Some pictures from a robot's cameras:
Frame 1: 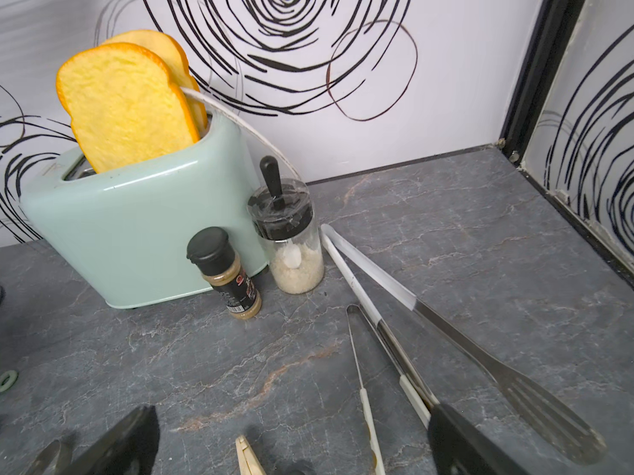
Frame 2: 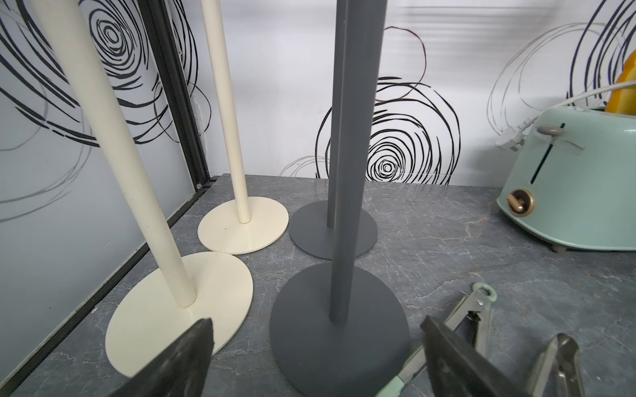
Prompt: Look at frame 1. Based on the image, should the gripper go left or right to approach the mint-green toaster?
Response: Left.

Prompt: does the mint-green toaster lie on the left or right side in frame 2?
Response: Right.

